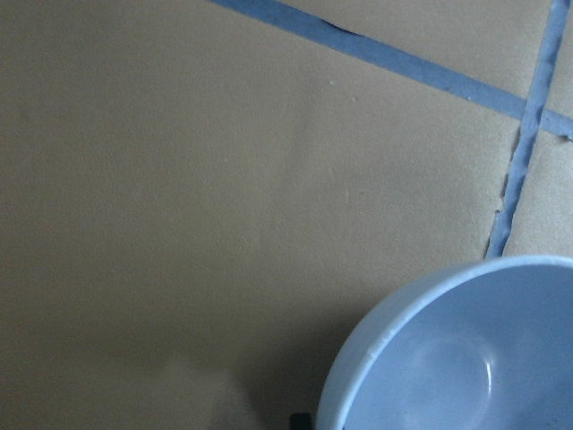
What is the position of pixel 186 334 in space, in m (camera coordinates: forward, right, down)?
(0.162, -0.039, 0.045)

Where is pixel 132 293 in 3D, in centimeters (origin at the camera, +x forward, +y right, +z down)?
(15.7, -5.8, 2.9)

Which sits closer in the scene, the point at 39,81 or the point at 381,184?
the point at 39,81

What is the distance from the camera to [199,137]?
161mm

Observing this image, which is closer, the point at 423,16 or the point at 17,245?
the point at 17,245

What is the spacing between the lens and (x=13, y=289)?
14.8 cm

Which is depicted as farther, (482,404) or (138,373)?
(482,404)

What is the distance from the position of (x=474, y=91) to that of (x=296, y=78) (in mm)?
82

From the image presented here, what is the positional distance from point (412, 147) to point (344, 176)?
0.110ft

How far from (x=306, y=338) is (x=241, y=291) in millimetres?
34

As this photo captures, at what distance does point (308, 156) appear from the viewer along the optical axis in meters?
0.170

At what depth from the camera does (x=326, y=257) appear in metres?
0.173

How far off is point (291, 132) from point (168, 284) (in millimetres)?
77

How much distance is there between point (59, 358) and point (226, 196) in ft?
0.281

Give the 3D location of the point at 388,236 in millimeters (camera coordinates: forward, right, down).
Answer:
(179, 43, 8)

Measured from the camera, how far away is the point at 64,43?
149 millimetres

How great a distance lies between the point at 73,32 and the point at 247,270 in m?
0.108

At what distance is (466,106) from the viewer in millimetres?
185

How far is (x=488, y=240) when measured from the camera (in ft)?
0.622

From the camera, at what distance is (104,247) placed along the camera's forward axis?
15.5 cm

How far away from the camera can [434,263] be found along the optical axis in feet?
0.603
